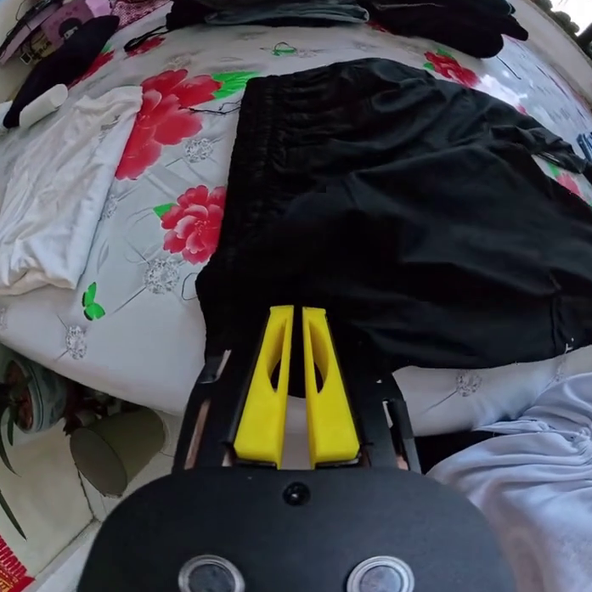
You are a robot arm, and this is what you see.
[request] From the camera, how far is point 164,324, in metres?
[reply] 0.164 m
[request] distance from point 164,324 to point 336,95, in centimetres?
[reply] 23.9 cm
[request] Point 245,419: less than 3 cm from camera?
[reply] nope
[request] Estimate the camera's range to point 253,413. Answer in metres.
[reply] 0.069 m
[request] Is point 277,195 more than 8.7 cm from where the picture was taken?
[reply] yep
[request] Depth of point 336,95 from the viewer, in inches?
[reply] 6.6 in
